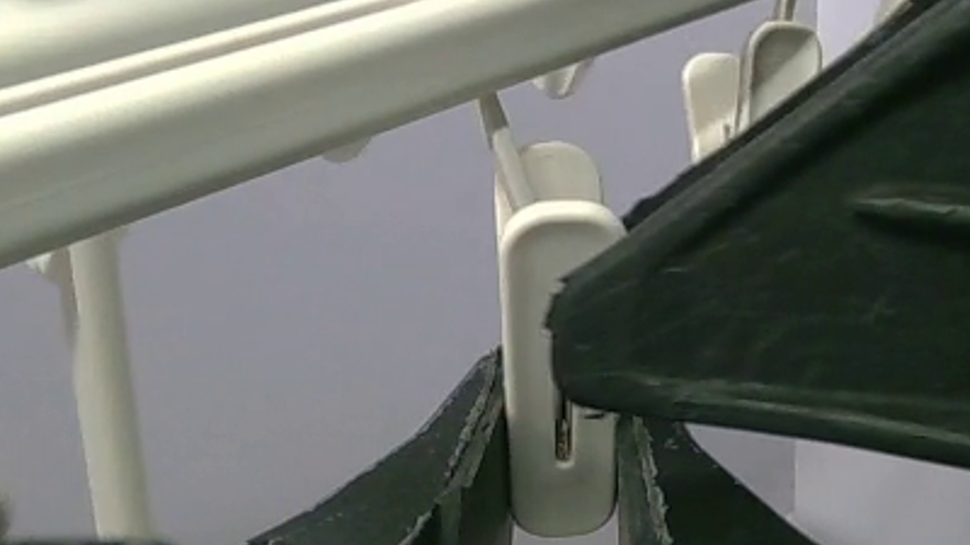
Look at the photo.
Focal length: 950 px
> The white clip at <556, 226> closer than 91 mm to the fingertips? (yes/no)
Yes.
